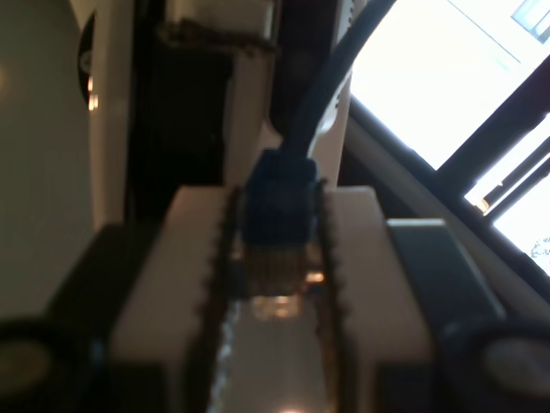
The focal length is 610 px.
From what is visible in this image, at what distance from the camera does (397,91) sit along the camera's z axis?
2798mm

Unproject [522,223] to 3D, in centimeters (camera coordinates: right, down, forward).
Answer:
(105.3, 7.1, 261.1)

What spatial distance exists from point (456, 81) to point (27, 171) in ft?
6.034

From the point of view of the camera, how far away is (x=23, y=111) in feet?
6.899

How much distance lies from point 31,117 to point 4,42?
26.8cm

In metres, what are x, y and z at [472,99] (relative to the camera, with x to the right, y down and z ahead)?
(0.896, -0.485, 2.772)

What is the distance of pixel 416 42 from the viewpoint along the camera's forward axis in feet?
9.134

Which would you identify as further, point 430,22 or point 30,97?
point 430,22

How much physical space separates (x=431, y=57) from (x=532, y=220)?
0.842m

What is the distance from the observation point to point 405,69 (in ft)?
9.134

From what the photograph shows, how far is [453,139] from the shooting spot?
2.801 m

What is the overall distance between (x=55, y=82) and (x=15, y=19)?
24.8 cm

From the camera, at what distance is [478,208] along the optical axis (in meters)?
2.558

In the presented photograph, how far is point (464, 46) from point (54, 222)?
1899 millimetres

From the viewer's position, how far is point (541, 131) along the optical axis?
2.485m

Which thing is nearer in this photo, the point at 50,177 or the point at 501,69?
the point at 50,177

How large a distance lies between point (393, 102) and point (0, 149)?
1.657m

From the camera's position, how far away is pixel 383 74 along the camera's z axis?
110.09 inches

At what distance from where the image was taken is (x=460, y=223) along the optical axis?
2.480 metres

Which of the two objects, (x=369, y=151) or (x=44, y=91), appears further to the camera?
(x=369, y=151)

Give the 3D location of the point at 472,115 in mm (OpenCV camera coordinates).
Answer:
(901, -415, 2788)
